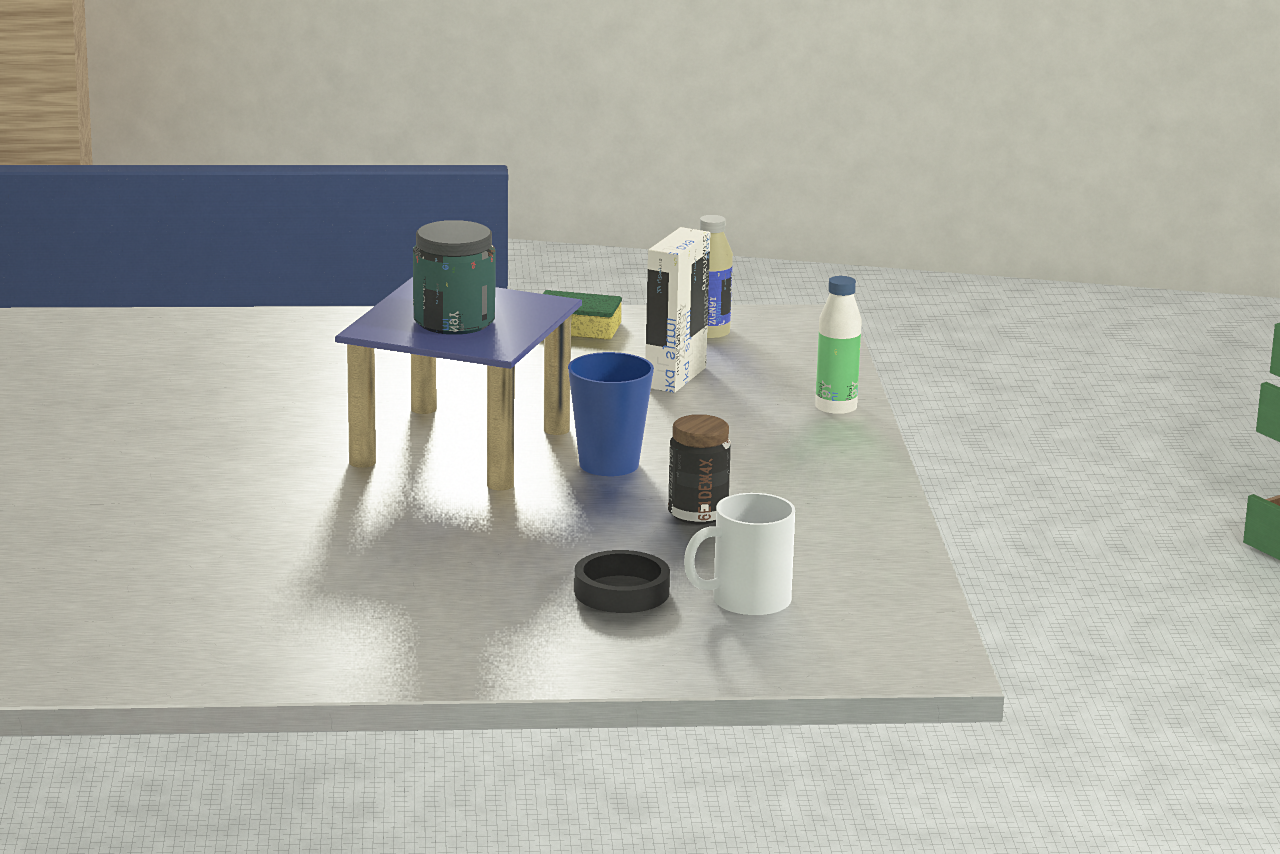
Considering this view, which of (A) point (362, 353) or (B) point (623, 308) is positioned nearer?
(A) point (362, 353)

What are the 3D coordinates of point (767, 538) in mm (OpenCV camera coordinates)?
(122, 106, 2874)

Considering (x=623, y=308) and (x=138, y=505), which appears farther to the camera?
(x=623, y=308)

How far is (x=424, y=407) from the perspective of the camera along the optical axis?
335.7 cm

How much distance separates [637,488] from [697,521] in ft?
0.373

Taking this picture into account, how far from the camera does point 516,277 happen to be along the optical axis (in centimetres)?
562.0

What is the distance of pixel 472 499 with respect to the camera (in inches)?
123.79

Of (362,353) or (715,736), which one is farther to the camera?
(715,736)

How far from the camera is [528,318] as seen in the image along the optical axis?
322.1 centimetres

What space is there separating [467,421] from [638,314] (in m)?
0.402

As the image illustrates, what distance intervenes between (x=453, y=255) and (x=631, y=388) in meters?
0.233

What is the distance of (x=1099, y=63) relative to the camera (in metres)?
5.499

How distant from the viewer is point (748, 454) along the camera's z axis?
128.82 inches

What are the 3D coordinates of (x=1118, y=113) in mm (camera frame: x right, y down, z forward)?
(878, -575, 5527)

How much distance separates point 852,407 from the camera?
3392 mm

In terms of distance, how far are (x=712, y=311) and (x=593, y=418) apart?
0.451 meters

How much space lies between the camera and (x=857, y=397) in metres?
3.403

